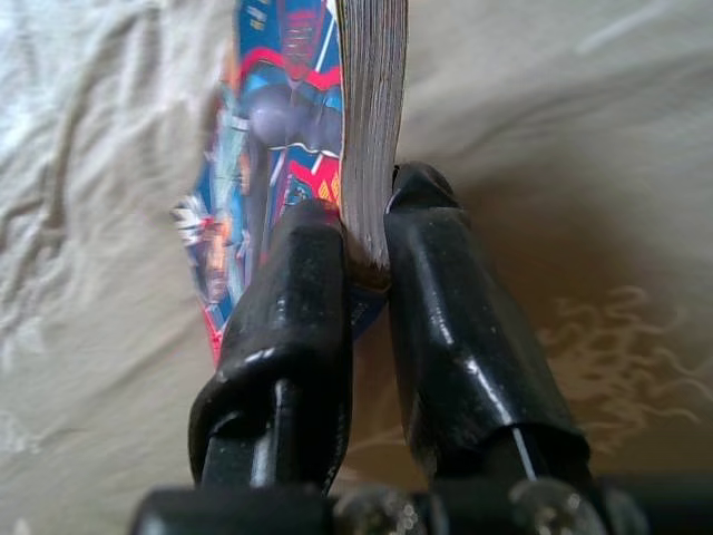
What's the distance from my viewpoint to the spot at <397, 231> in cm? No need to be exact.
7 centimetres.
Compare the depth of the spot at <39, 494> and the spot at <49, 75>; which is closer to the camera?
The spot at <39, 494>.
Work out how far the spot at <19, 182> is from the camera's viewpoint. Give it in cm. No need to be exact.
42 centimetres.
Out of the spot at <134, 337> and the spot at <491, 142>, which is closer in?
The spot at <491, 142>.
